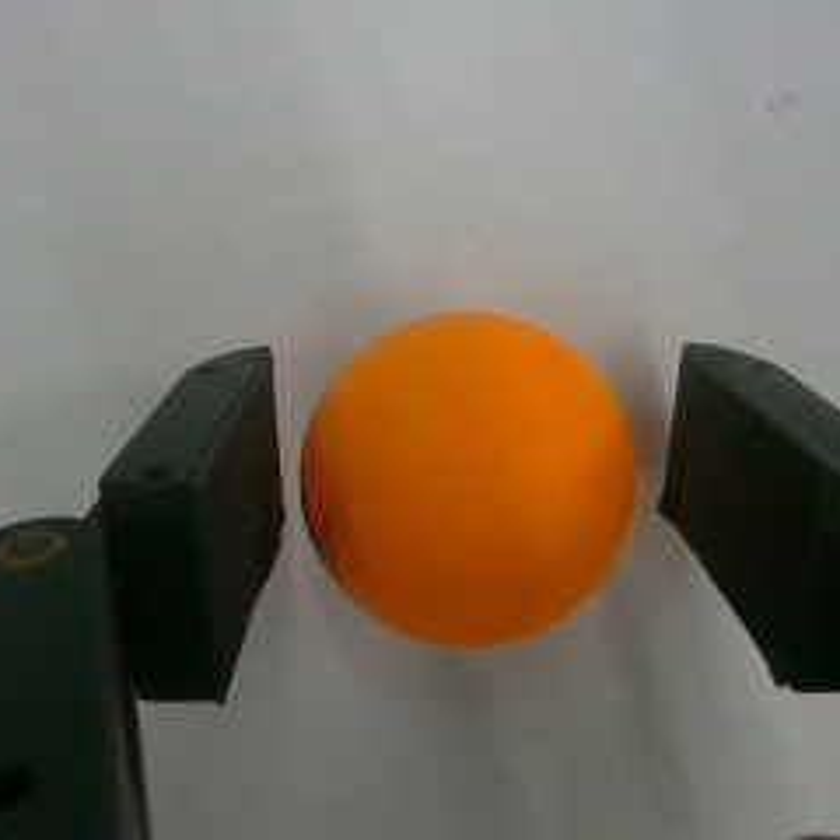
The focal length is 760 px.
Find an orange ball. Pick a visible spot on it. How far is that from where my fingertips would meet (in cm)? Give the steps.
Where the fingertips would meet: at (482, 464), depth ≈ 11.2 cm
Orange ball: at (467, 463), depth ≈ 8.1 cm
Forward = object depth - fingertip depth = 8.1 - 11.2 = -3.1 cm
Right of the fingertips ≈ -0.4 cm
Down from the fingertips ≈ -0.2 cm
Straight-line distance = √(forward² + right² + down²) = √((-3.1)² + (-0.4)² + (-0.2)²) = 3.1 cm
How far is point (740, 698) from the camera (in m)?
0.114
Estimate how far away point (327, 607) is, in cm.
11.4
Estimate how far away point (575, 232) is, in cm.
11.3
